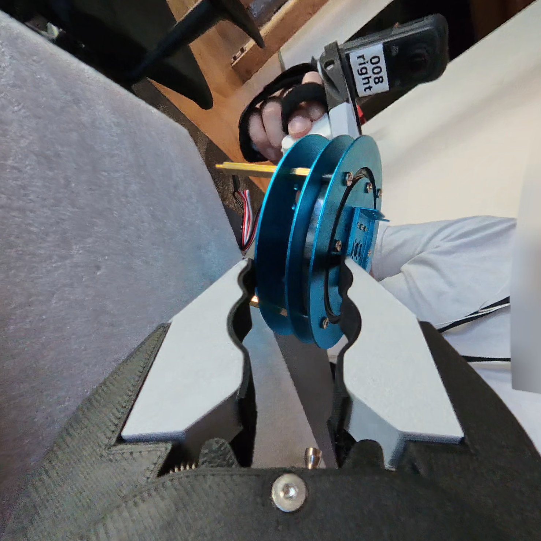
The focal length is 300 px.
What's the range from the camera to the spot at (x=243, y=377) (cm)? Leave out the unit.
7.5
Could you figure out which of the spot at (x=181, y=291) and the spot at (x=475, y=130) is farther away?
spot at (x=475, y=130)
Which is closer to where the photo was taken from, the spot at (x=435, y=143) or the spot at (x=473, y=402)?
spot at (x=473, y=402)
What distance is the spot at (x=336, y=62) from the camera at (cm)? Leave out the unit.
22.0
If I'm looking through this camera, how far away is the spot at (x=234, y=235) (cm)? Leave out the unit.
23.2
